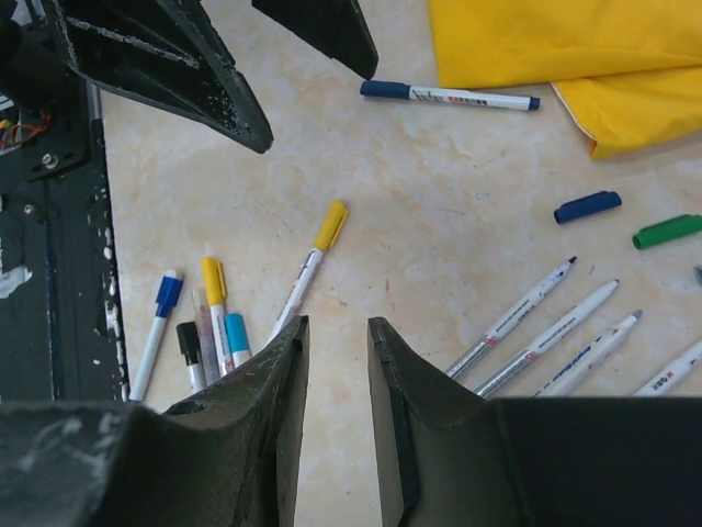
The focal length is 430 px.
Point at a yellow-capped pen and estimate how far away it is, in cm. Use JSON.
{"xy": [337, 213], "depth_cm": 33.3}
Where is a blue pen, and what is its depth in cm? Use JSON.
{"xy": [171, 282], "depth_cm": 34.7}
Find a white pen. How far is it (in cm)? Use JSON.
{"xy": [532, 299], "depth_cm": 28.8}
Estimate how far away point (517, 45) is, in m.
0.321
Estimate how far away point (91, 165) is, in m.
0.411
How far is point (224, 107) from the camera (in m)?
0.159
